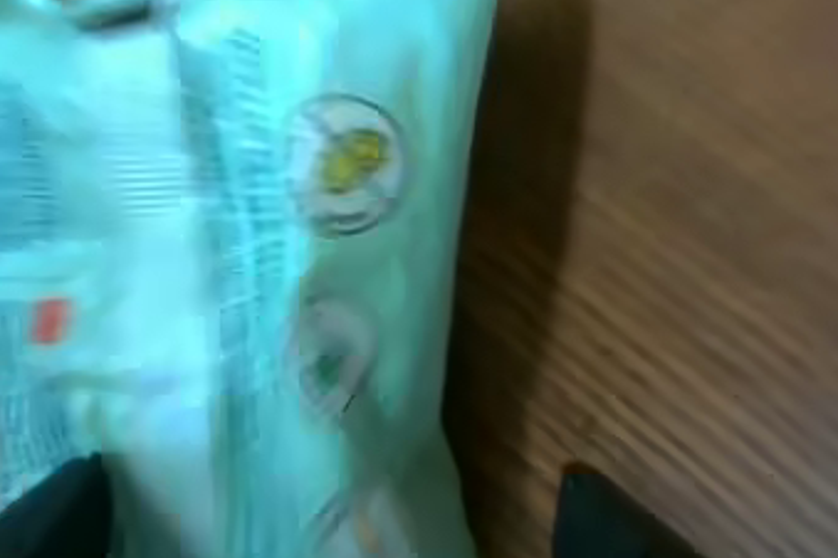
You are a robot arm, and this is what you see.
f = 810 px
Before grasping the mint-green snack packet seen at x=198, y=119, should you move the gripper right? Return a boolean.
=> False
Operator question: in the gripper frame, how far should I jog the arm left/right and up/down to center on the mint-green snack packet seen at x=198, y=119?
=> The gripper should go 14 mm to the left and 44 mm up.
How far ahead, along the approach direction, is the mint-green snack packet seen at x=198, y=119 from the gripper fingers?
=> Looks like 8 mm.
